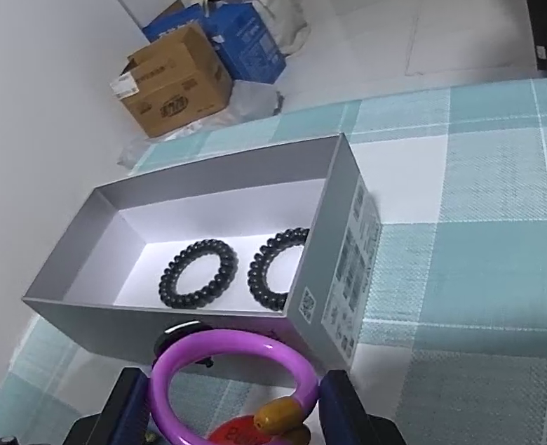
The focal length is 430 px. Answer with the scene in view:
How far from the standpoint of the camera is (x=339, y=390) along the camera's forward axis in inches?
3.90

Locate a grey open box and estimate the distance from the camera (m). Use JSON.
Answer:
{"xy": [226, 318], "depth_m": 0.146}

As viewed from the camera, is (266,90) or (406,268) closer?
(406,268)

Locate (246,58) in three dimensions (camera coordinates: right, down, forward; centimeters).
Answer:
(-7.6, -51.2, 128.4)

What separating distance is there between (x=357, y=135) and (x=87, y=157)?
3.293ft

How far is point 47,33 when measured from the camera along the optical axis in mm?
990

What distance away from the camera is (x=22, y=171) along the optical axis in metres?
0.952

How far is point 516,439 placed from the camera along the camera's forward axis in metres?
0.123

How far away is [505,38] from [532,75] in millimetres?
231

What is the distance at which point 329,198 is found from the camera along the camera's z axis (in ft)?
0.549

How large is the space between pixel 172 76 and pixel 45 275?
93.8cm

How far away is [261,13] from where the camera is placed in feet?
4.479

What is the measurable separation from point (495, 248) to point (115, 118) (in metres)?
1.199

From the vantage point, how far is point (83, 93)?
3.610 feet

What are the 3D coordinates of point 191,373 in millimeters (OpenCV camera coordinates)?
(-42, 78, 212)

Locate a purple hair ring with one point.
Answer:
[226, 398]

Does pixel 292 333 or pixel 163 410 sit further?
pixel 292 333

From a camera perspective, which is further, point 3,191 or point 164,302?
point 3,191

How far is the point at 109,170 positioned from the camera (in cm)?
117.3
